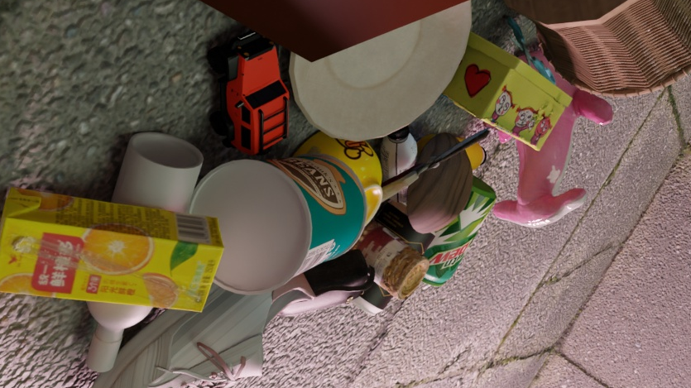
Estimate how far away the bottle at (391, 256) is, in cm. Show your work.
Edges: (358, 241), (420, 283)
True size: about 8.4 cm
Size in the image = sqrt((420 - 358)^2 + (283 - 241)^2) = 75 px
Focal length: about 760 px
Depth = focal length * true size / size in the image = 760 * 8.4 / 75 = 85.1 cm
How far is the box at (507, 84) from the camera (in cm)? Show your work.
Edges: (459, 65), (556, 123)
True size: about 12.4 cm
Size in the image = sqrt((556 - 459)^2 + (123 - 65)^2) = 113 px
Depth = focal length * true size / size in the image = 760 * 12.4 / 113 = 83.4 cm
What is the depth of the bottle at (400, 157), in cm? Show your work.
Edges: (409, 126), (384, 182)
True size: about 6.8 cm
Size in the image = sqrt((409 - 384)^2 + (182 - 126)^2) = 61 px
Depth = focal length * true size / size in the image = 760 * 6.8 / 61 = 84.7 cm
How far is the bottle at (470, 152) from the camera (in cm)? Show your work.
Edges: (423, 136), (485, 160)
True size: about 8.4 cm
Size in the image = sqrt((485 - 423)^2 + (160 - 136)^2) = 66 px
Depth = focal length * true size / size in the image = 760 * 8.4 / 66 = 96.7 cm
